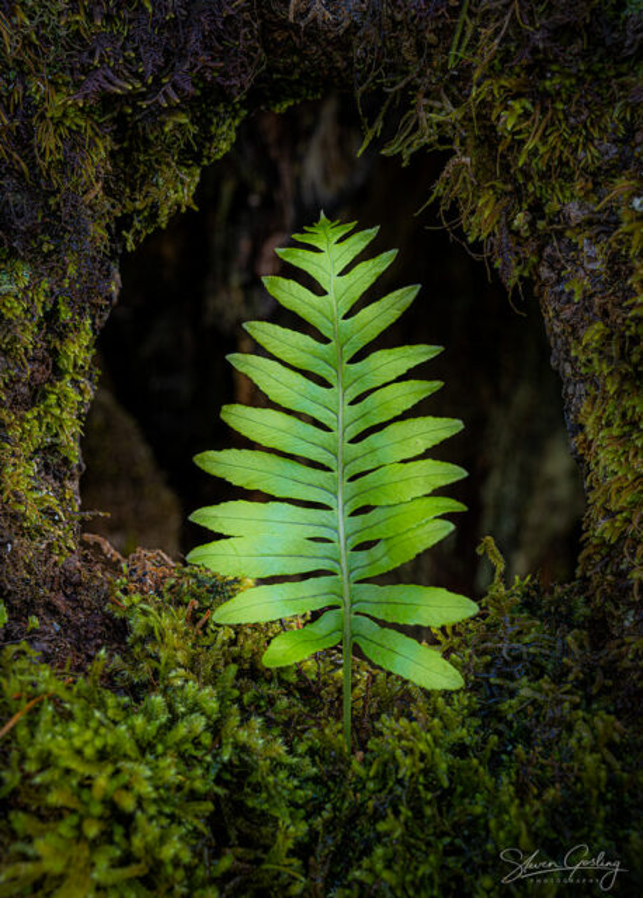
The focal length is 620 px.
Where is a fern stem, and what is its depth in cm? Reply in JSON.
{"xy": [339, 519], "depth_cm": 17.5}
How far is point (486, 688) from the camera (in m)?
0.171
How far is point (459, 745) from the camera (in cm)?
15.9
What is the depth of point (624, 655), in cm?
16.0
